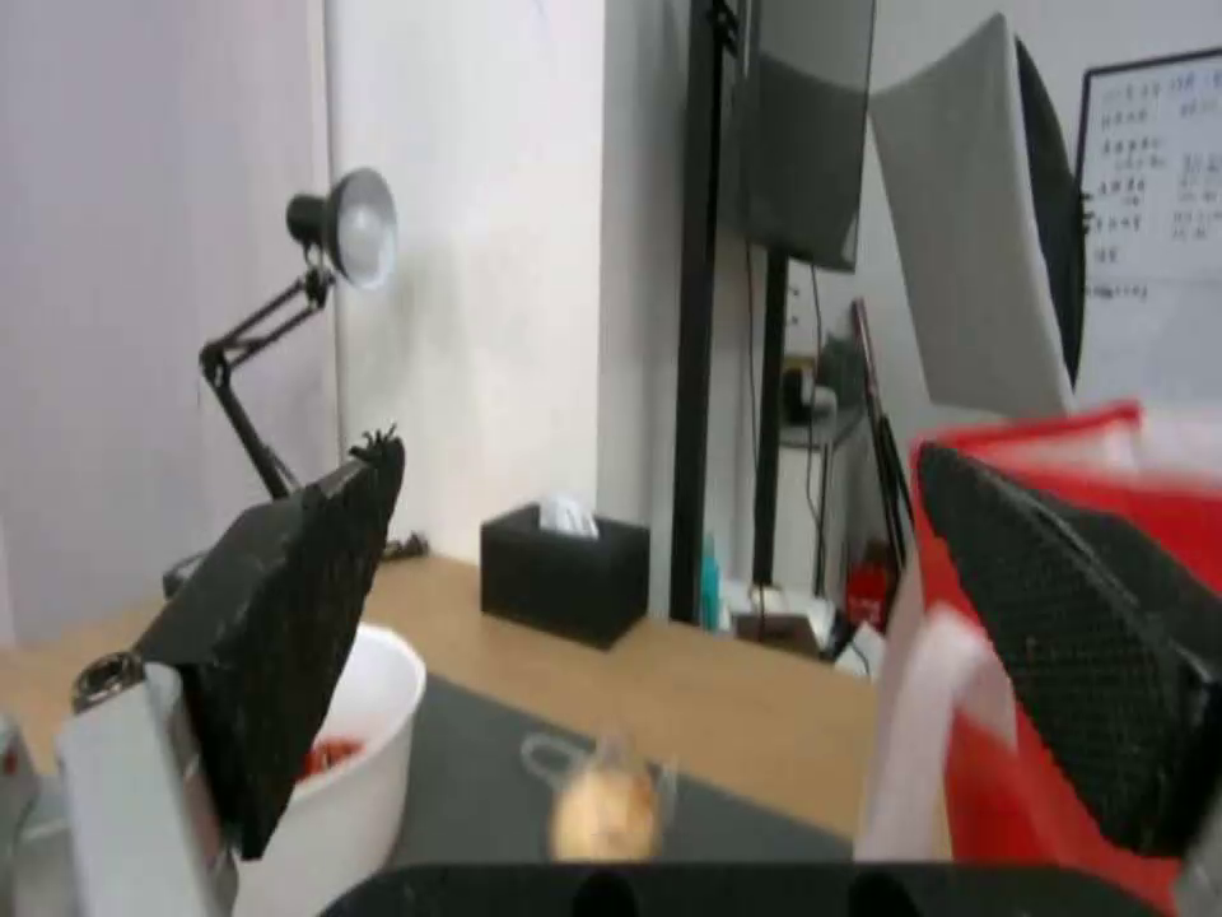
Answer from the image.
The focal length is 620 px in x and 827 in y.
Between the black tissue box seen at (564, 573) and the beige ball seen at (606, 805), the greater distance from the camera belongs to the black tissue box.
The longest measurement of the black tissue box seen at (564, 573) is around two hundred thirty-five millimetres.
